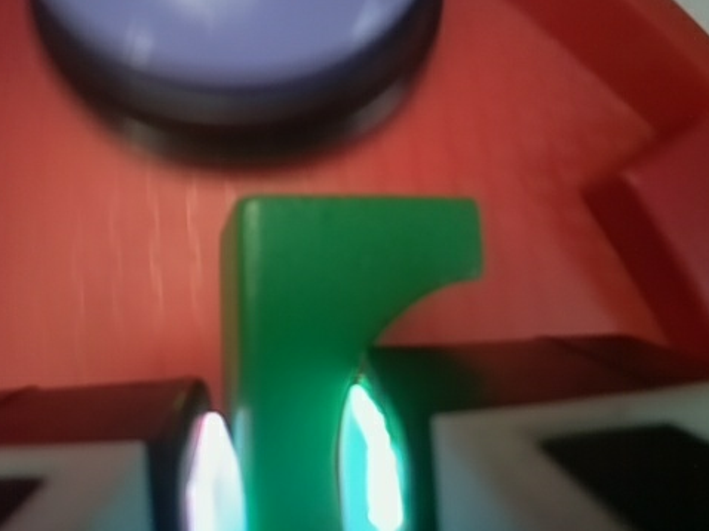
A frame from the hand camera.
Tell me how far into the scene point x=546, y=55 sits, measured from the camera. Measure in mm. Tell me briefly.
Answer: From the lens, point x=546, y=55 is about 120 millimeters away.
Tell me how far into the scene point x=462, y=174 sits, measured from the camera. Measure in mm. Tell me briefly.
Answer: From the lens, point x=462, y=174 is about 114 millimeters away.
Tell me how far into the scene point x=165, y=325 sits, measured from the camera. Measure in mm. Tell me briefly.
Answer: From the lens, point x=165, y=325 is about 100 millimeters away.
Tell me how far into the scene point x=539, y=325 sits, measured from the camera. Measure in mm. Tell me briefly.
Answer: From the lens, point x=539, y=325 is about 116 millimeters away.
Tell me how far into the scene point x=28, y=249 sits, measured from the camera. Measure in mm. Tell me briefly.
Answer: From the lens, point x=28, y=249 is about 95 millimeters away.
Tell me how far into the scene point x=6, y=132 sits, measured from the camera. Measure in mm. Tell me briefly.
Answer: From the lens, point x=6, y=132 is about 95 millimeters away.
